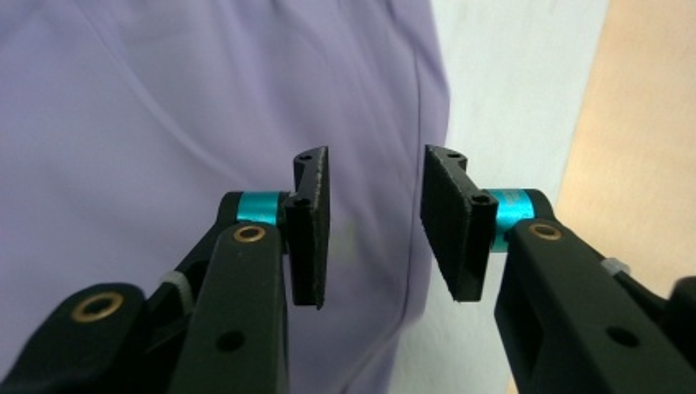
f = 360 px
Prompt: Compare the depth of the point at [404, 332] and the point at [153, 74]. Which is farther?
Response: point at [153, 74]

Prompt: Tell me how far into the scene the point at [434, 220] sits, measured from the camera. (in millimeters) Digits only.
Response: 98

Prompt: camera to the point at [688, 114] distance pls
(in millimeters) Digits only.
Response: 165

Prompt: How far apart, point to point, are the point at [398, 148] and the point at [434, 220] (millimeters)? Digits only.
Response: 43

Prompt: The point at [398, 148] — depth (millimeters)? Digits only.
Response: 133

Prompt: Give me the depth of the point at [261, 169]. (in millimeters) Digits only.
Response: 130

